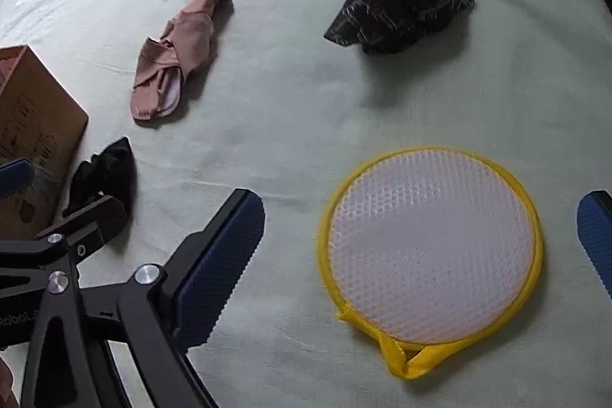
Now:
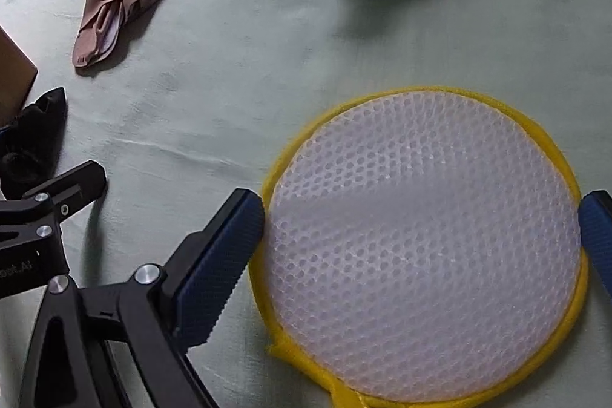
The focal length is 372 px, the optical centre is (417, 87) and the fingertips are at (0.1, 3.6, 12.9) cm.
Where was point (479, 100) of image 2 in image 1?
[468, 155]
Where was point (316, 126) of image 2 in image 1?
[358, 173]
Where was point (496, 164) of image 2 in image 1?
[479, 195]
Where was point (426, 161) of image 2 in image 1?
[435, 193]
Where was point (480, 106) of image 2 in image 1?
[469, 159]
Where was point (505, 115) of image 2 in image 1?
[486, 165]
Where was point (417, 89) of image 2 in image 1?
[426, 147]
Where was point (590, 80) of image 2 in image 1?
[547, 133]
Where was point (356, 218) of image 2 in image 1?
[388, 231]
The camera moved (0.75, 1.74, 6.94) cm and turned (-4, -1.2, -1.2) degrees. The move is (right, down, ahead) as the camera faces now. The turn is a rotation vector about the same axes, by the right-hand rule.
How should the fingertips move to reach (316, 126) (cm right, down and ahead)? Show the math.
Same point in image 1: (358, 173)
Lens distortion: small
Without the rotation = (358, 173) rotated by (4, 1.2, 1.2) degrees = (365, 145)
Shift in x = 365 − 316 = 49 px
Pixels from centre = 365 − 417 = -52 px
Depth = (focal length × move right − pixels from centre × move ahead) / shift = (372 × 0.75 − (-52) × 6.94) / 49 = (279 − (-360.88)) / 49 = 639.88 / 49 = 13.1 cm
Right of the camera = (x − centre x) × depth / focal length = (316 − 417) × 13.1 / 372 = -3.6 cm
Down from the camera = (y − centre y) × depth / focal length = (126 − 87) × 13.1 / 372 = 1.4 cm
From the fingertips = (right, down, depth) − fingertips = (-3.6, 1.4, 13.1) − (0.1, 3.6, 12.9) = (-3.7, -2.2, 0.2) cm
Would closing now pinch that exact spot? no
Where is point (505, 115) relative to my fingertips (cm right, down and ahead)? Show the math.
Same point in image 1: (486, 165)
Lens distortion: too large to triangulate
Estimated depth ≈ 12.5 cm
Right of the camera = (x − centre x) × depth / focal length = (505 − 417) × 12.5 / 372 = 3.0 cm
Down from the camera = (y − centre y) × depth / focal length = (115 − 87) × 12.5 / 372 = 0.9 cm
From the fingertips = (right, down, depth) − fingertips = (3.0, 0.9, 12.5) − (0.1, 3.6, 12.9) = (2.9, -2.7, -0.4) cm
Would closing now pinch that exact spot? no
